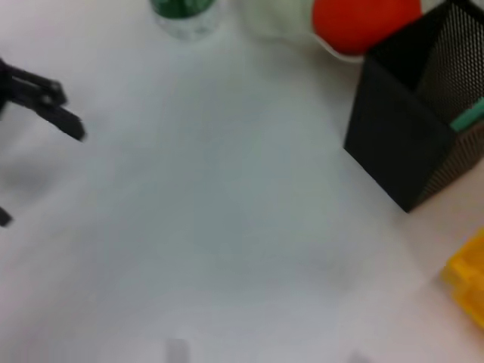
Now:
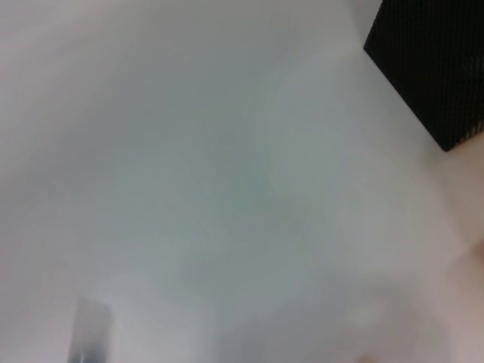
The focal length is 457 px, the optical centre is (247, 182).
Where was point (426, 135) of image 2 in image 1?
[393, 203]
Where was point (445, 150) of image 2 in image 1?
[407, 212]
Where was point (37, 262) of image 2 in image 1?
[138, 319]
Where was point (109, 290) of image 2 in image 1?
[188, 333]
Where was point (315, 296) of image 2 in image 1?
[328, 324]
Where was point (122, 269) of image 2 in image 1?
[195, 318]
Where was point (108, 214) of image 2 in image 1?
[181, 281]
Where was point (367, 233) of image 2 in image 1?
[359, 276]
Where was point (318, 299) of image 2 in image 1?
[330, 326]
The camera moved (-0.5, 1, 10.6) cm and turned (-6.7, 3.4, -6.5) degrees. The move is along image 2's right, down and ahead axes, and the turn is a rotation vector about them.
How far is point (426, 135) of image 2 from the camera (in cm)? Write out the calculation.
In image 1: (393, 203)
Lens distortion: small
Corrected for the turn = (393, 203) rotated by (6.7, -3.4, 6.5) degrees = (363, 164)
Parallax in x = 363 - 426 = -63 px
Pixels from centre = 363 - 247 = 116 px
Depth = (focal length * move right - pixels from centre * move ahead) / parallax = (457 * (-0.5) - 116 * 10.6) / (-63) = (-228.5 - 1229.6) / (-63) = -1458.1 / (-63) = 23.1 cm
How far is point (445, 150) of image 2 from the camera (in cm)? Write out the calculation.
In image 1: (407, 212)
Lens distortion: small
Corrected for the turn = (407, 212) rotated by (6.7, -3.4, 6.5) degrees = (375, 175)
Parallax in x = 375 - 445 = -70 px
Pixels from centre = 375 - 247 = 128 px
Depth = (focal length * move right - pixels from centre * move ahead) / parallax = (457 * (-0.5) - 128 * 10.6) / (-70) = (-228.5 - 1356.8) / (-70) = -1585.3 / (-70) = 22.6 cm
